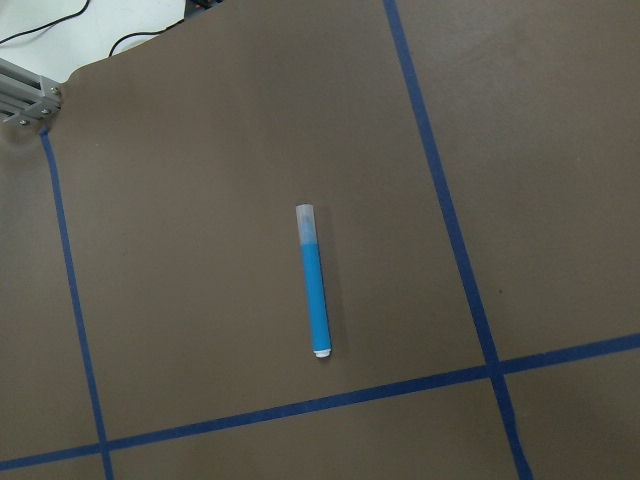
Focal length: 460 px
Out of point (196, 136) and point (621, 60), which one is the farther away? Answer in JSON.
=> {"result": "point (196, 136)"}
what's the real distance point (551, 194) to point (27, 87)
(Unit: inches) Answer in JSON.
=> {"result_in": 20.3}
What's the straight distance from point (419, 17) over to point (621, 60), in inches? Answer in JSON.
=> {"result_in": 6.3}
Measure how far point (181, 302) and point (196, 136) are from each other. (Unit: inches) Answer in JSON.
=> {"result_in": 6.5}
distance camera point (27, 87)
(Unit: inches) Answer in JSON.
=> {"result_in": 18.9}
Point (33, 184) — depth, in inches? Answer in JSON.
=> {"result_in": 20.9}
